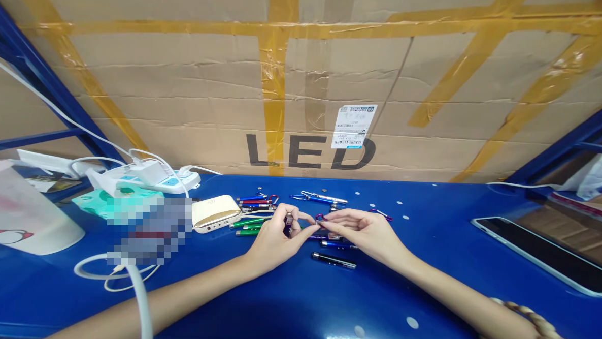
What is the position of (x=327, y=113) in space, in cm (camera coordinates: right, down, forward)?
(5.5, -15.9, 36.4)

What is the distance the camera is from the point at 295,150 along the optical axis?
429 millimetres

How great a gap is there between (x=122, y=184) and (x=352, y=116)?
1.824 ft

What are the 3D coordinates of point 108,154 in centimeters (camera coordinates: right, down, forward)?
(-53.4, -5.7, 39.2)

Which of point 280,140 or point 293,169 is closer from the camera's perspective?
point 280,140

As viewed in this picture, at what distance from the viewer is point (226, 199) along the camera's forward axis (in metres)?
0.32

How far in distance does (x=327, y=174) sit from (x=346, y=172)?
0.06m

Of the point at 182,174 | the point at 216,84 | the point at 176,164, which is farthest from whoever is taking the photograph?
the point at 176,164

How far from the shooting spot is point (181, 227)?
0.26m

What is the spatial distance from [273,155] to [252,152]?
5.6 cm

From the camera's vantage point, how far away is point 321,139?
408 millimetres

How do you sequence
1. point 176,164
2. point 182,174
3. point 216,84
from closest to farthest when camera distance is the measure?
point 216,84, point 182,174, point 176,164

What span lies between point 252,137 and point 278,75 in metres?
0.18

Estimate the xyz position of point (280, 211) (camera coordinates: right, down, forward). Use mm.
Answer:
(-30, 78, 222)

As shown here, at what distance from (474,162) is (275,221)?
57.0cm

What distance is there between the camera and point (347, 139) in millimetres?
411

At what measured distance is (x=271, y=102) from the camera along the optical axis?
1.124 ft

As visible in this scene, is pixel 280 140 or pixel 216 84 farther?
pixel 280 140

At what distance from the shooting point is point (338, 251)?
25.3cm

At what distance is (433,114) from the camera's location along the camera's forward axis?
374 millimetres

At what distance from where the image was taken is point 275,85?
31.9cm

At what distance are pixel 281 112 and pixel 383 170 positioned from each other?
0.34 meters

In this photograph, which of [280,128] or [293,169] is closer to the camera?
[280,128]
